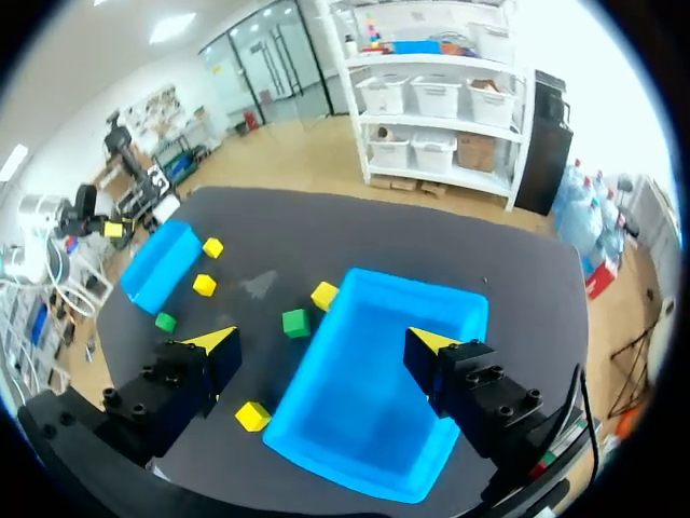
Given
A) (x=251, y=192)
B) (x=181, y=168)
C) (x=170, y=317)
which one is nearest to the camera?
(x=170, y=317)

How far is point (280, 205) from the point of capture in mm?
524

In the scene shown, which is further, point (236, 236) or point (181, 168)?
point (181, 168)

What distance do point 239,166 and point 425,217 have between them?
2854 millimetres

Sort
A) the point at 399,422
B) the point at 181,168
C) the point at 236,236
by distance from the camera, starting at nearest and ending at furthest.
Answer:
the point at 399,422, the point at 236,236, the point at 181,168

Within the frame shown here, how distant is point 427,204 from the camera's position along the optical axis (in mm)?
1435

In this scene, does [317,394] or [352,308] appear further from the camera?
[352,308]

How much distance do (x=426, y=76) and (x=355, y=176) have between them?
1027 mm

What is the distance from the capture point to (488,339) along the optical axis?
9.11 inches

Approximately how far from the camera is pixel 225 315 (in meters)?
0.36

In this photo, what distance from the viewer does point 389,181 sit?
160.2 centimetres

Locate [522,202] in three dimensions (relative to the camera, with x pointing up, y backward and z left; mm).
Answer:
(339, -1122, -1299)

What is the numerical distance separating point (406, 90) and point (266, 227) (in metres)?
1.29

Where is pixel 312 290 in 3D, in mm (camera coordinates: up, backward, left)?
(-61, -353, 31)

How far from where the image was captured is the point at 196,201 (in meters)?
0.70

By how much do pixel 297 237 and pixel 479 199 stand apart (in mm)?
1467

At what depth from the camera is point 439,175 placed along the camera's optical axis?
1343 millimetres

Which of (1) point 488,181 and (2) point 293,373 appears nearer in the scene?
(2) point 293,373

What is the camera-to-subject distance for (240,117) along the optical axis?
3774mm

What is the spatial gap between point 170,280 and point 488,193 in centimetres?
183.8

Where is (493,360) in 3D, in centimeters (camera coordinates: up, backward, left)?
(-3.9, -6.0, -5.8)

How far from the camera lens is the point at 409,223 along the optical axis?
39.1 cm

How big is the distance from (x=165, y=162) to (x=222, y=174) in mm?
1826
